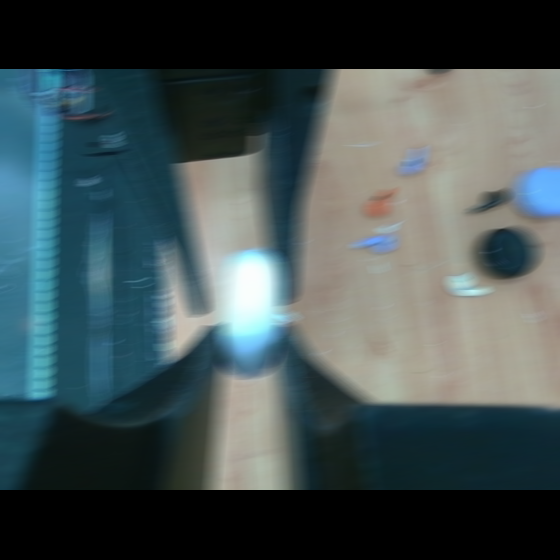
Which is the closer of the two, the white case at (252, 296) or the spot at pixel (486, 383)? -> The white case at (252, 296) is closer to the camera.
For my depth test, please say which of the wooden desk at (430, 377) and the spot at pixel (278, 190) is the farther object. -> Probably the wooden desk at (430, 377).
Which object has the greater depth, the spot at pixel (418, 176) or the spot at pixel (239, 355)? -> The more distant is the spot at pixel (418, 176).
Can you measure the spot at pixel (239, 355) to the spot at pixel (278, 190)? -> I get 0.06 metres.
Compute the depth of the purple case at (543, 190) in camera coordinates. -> 0.38 metres, roughly.
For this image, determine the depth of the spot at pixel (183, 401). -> Estimated at 0.08 metres.
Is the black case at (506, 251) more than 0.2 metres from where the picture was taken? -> Yep
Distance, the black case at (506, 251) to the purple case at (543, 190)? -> Straight line: 0.07 metres.
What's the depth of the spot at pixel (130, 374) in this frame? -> The depth is 0.36 metres.
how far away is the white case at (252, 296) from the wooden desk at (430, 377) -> It comes to 0.29 metres.
